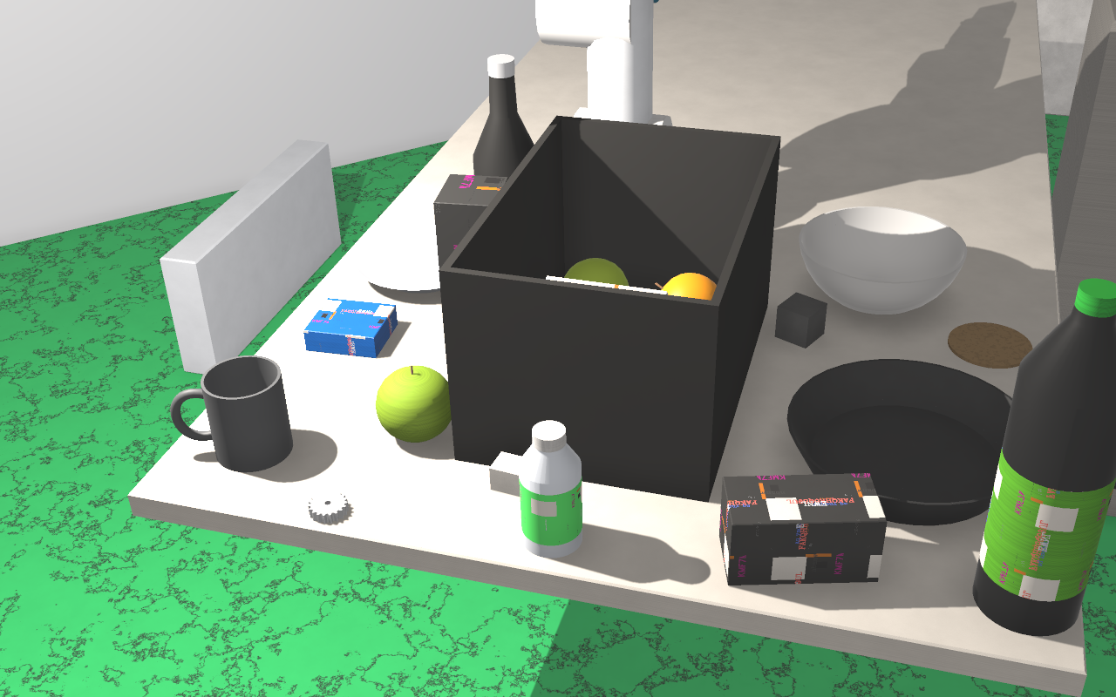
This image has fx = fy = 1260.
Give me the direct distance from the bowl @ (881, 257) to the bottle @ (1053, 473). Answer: 0.64 m
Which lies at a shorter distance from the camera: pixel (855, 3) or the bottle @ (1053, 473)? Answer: the bottle @ (1053, 473)
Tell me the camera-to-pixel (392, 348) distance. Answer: 1.45 m
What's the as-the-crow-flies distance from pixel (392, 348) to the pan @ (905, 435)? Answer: 0.58 m
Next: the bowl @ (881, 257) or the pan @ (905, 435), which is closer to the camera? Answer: the pan
